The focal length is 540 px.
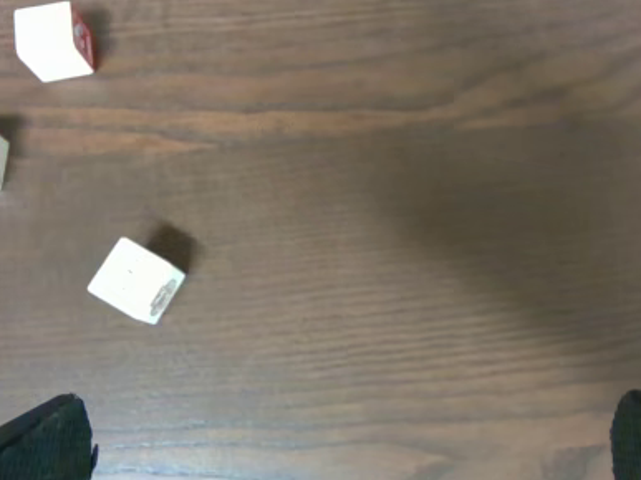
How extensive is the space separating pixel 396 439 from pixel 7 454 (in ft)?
0.717

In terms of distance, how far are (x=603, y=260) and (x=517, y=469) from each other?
0.121 meters

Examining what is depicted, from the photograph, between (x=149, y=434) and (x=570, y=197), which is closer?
(x=149, y=434)

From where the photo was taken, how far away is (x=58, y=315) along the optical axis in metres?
0.288

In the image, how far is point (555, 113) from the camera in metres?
0.312

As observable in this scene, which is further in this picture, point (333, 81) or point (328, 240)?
point (333, 81)

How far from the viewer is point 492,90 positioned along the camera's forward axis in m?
0.317

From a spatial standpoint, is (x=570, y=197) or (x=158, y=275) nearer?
(x=158, y=275)

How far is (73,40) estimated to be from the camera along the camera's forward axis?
0.299 metres

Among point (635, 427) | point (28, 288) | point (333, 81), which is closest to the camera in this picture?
point (635, 427)

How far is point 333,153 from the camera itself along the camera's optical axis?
0.308m

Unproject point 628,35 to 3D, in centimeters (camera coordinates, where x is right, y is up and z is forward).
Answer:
(19.2, 12.8, 32.5)

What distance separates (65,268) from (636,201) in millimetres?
320

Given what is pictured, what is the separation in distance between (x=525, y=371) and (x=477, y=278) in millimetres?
54

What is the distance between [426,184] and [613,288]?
0.383ft

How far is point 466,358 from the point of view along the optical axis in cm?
27.8

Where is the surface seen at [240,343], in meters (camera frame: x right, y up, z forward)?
(-0.041, -0.054, 0.282)

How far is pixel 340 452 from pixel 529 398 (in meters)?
0.101

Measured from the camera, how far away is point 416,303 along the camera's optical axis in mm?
286

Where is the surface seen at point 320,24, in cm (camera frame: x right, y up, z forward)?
(0.0, 13.3, 33.0)

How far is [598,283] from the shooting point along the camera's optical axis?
0.286 metres

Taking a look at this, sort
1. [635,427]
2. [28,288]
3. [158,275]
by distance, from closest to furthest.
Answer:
[635,427] < [158,275] < [28,288]

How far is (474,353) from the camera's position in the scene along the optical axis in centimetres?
27.8
